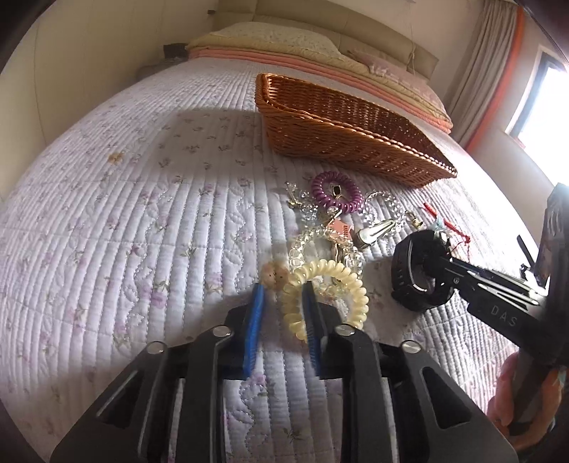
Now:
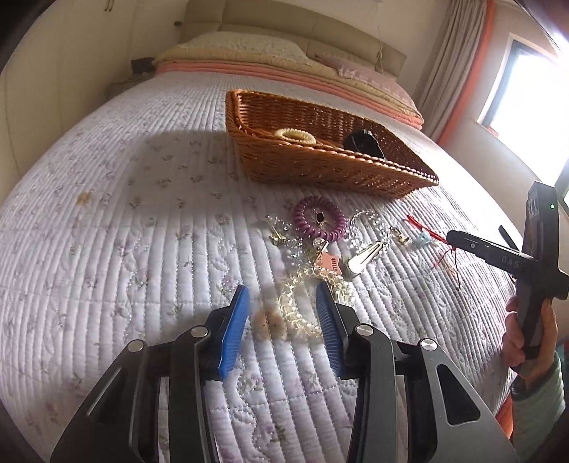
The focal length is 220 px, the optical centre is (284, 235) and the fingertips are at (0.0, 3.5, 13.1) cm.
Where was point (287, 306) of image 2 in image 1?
[296, 259]
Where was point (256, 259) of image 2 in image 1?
[271, 218]
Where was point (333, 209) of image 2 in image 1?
[350, 186]
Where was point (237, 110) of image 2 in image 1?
[266, 89]
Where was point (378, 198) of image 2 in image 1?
[397, 185]
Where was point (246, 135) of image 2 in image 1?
[272, 107]
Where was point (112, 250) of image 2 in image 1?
[137, 200]
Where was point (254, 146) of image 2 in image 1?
[278, 118]
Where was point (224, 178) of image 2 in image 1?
[249, 149]
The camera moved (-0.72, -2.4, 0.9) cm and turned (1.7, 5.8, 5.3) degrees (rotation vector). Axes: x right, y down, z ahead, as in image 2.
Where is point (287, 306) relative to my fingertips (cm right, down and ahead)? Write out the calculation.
Same point in image 1: (296, 259)
Lens distortion: too large to triangulate
Depth ≈ 13.9 cm
Right of the camera = (x - centre x) · depth / focal length = (287 - 284) · 13.9 / 220 = 0.2 cm
Down from the camera = (y - centre y) · depth / focal length = (306 - 235) · 13.9 / 220 = 4.5 cm
Offset = (right, down, depth) - fingertips = (0.2, 4.5, 13.9) - (0.0, 3.5, 13.1) = (0.2, 1.0, 0.8) cm
Would closing now pinch that exact spot? maybe
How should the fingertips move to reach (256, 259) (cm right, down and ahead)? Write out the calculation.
Same point in image 1: (271, 218)
Lens distortion: small
With the camera's turn undone = (271, 218) rotated by (-1.7, -5.8, -5.3) degrees = (247, 227)
Disparity in y = 227 - 259 = -32 px
Pixels from centre = 227 - 235 = -8 px
Depth = (focal length · move down - pixels from centre · move ahead) / disparity = (220 · (-2.4) - (-8) · 0.9) / (-32) = (-528 - (-7.2)) / (-32) = -520.8 / (-32) = 16.3 cm
Right of the camera = (x - centre x) · depth / focal length = (256 - 284) · 16.3 / 220 = -2.1 cm
Down from the camera = (y - centre y) · depth / focal length = (259 - 235) · 16.3 / 220 = 1.8 cm
Offset = (right, down, depth) - fingertips = (-2.1, 1.8, 16.3) - (0.0, 3.5, 13.1) = (-2.1, -1.7, 3.2) cm
Would closing now pinch that exact spot? no
